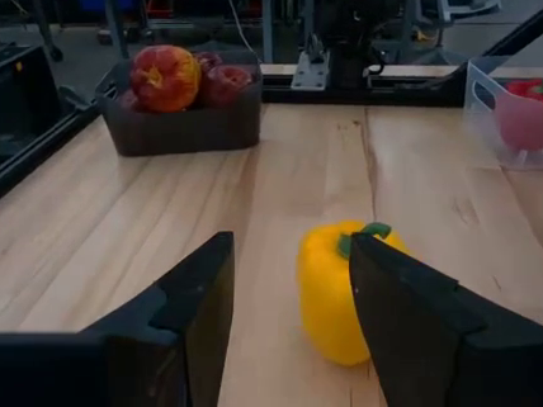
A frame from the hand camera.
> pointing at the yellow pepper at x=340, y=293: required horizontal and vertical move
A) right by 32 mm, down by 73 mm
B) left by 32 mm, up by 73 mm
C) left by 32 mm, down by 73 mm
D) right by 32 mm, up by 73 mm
A
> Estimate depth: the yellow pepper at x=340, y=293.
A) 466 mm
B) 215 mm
B
